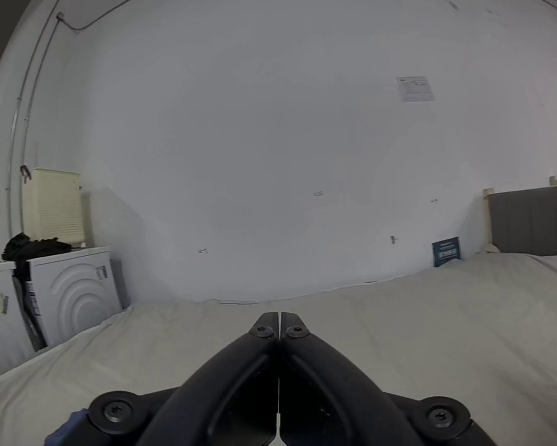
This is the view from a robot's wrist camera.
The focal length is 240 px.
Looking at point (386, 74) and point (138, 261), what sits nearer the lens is point (386, 74).
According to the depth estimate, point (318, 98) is 1125 mm from the camera.
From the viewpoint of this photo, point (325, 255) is 1147 mm away.
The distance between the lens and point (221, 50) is 1173 mm.
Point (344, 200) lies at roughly 1130 mm from the camera.
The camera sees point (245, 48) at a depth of 1156 mm.
